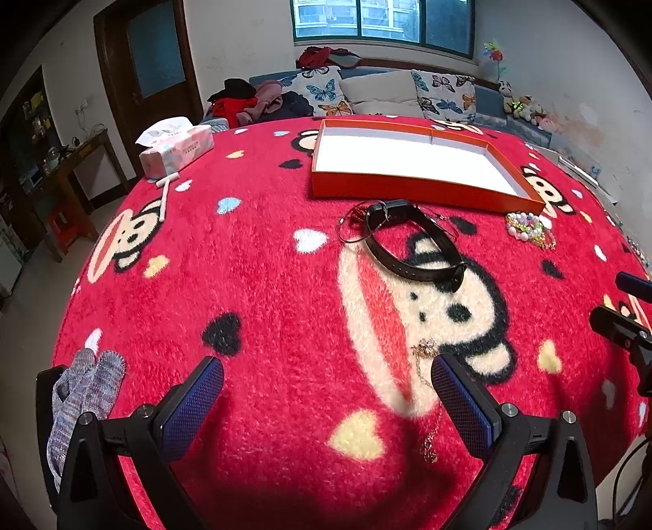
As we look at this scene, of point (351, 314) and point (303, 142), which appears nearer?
point (351, 314)

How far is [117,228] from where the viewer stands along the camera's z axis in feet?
0.866

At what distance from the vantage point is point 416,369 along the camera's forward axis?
142mm

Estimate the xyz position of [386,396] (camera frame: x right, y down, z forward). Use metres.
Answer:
(0.035, 0.066, 0.133)

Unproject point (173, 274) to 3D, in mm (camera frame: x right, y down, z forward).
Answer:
(-141, -9, 200)

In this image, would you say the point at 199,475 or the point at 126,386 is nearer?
the point at 199,475

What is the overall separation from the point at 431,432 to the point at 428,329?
2.71 inches

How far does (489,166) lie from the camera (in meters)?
0.316

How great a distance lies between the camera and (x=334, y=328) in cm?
16.3

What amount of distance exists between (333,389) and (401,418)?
0.144 ft

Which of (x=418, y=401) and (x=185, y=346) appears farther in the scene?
(x=185, y=346)

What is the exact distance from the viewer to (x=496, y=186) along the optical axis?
0.904 feet

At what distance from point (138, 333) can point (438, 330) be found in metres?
0.234

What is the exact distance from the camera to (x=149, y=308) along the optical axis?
178 millimetres

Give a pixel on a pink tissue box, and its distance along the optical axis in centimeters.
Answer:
(177,149), 31.5 centimeters

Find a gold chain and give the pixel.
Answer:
(426,349)

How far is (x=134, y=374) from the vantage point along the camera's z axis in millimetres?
142

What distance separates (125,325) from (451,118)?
2147 mm

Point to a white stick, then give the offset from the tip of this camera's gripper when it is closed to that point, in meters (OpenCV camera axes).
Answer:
(165,196), offset (-0.228, -0.158, 0.156)

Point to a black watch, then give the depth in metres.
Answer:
[412, 249], 0.203 metres

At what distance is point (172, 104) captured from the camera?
57.41 inches
